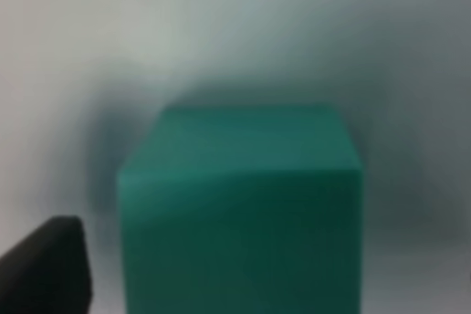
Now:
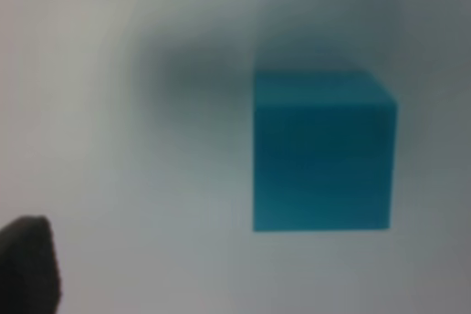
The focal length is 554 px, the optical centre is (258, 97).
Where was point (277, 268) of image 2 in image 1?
out of view
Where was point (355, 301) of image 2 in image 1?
out of view
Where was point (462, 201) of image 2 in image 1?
out of view
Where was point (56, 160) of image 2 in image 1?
out of view
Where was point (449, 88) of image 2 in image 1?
out of view
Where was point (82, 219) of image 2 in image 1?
out of view
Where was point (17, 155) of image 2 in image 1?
out of view
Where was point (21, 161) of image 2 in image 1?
out of view
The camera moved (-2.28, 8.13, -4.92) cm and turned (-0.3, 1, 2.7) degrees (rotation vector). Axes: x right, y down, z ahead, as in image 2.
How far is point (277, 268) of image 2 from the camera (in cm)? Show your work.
Match in image 1: out of view, so can't triangulate
Depth by eye ≈ 22.1 cm
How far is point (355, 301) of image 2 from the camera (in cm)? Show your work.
Match in image 1: out of view, so can't triangulate
Depth by eye ≈ 22.5 cm
